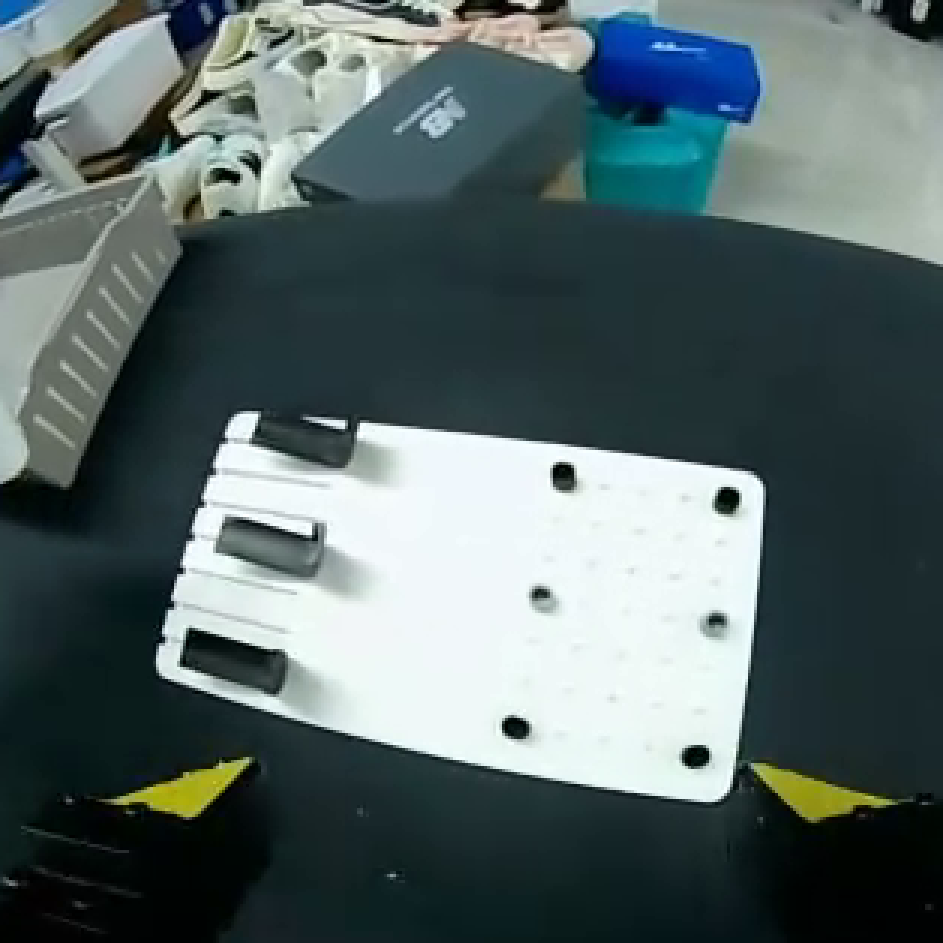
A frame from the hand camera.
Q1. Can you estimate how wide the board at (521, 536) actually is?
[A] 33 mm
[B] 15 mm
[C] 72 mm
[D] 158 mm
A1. [D]

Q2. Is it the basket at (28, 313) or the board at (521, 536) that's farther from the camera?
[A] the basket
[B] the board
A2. [A]

